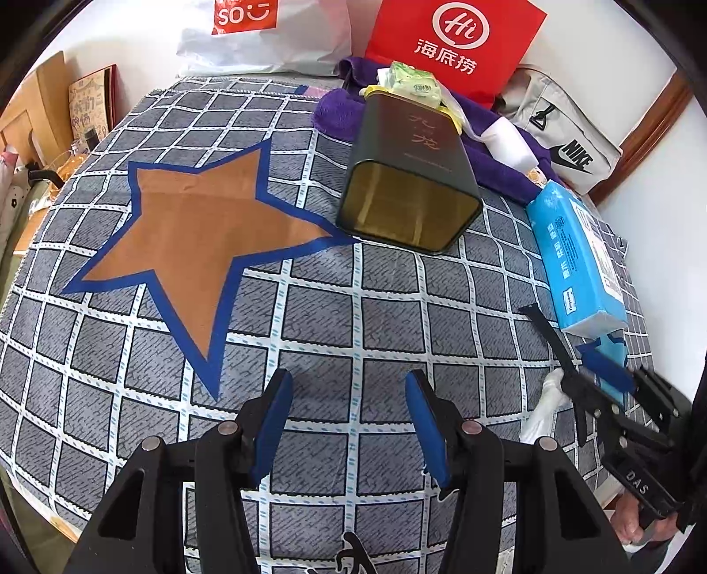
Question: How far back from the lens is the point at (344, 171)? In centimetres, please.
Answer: 20.3 cm

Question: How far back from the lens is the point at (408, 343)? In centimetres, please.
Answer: 15.2 cm

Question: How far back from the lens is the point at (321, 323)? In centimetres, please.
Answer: 14.4 cm

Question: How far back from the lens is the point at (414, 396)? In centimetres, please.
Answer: 10.7 cm

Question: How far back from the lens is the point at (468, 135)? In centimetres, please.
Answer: 28.0 cm

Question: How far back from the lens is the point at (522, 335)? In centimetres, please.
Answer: 18.1 cm

